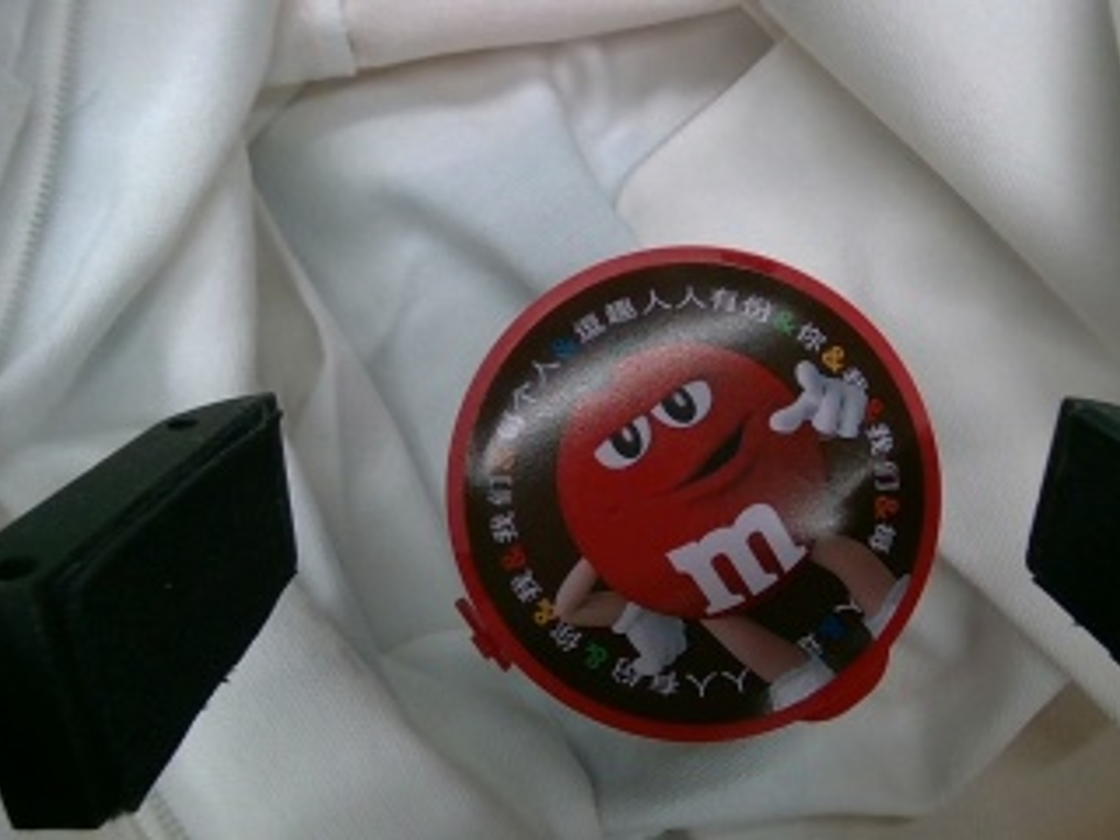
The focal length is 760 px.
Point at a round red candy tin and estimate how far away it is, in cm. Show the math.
Pixel: (694, 460)
Edges: (694, 250), (694, 740)
Size in the image = 740 − 250 = 490 px
Actual size ≈ 6.3 cm
Depth = focal length × actual size / size in the image = 760 × 6.3 / 490 = 9.8 cm
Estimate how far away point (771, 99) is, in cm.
17.2
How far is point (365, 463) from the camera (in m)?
0.17
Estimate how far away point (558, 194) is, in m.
0.18
